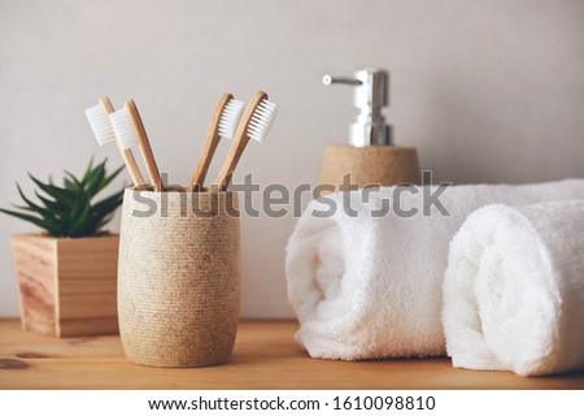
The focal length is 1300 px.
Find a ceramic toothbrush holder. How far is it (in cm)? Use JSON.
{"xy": [179, 277], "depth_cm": 81.1}
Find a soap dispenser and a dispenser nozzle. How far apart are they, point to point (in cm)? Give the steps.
Soap dispenser: at (369, 141), depth ≈ 94.6 cm
Dispenser nozzle: at (367, 105), depth ≈ 95.2 cm
Difference across the image ≈ 2.6 cm
Depth difference = 95.2 - 94.6 = 0.6 cm
Straight-line distance = sqrt(difference across the image^2 + depth difference^2) = sqrt(2.6^2 + 0.6^2) = 2.7 cm
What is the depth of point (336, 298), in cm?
86.9
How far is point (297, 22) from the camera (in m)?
0.98
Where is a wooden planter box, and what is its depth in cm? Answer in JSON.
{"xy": [66, 284], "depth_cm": 91.1}
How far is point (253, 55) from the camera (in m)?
0.98
